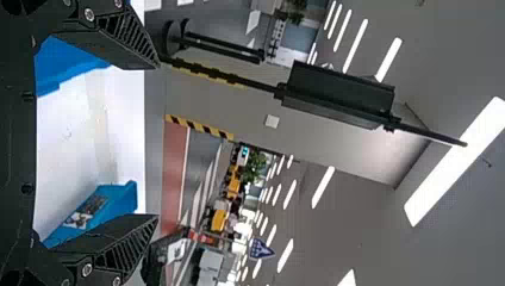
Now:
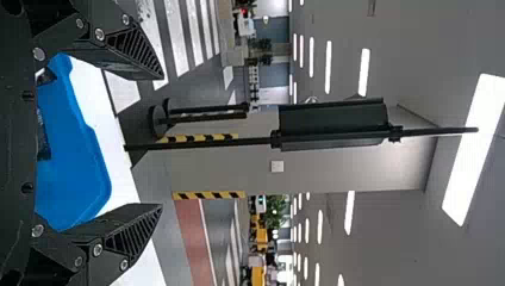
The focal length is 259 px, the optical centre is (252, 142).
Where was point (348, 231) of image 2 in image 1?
[313, 205]
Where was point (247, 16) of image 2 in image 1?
out of view
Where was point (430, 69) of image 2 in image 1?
[451, 78]
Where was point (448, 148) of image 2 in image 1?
[434, 154]
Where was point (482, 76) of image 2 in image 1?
[494, 100]
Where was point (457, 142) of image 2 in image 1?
[445, 151]
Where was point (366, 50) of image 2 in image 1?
[398, 40]
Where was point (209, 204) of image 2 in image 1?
[196, 138]
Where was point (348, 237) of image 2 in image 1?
[312, 210]
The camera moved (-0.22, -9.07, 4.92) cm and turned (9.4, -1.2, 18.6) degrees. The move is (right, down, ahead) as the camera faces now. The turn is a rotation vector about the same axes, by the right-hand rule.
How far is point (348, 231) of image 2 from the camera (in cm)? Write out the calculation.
Same point in image 1: (313, 205)
Lens distortion: small
Without the rotation = (313, 205) rotated by (-9.4, 1.2, -18.6) degrees = (347, 226)
Shift in y = 226 - 231 = -5 px, too small to triangulate
Depth ≈ 512.0 cm
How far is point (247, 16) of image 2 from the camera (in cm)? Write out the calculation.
Same point in image 1: out of view, so can't triangulate
Depth ≈ 893.7 cm
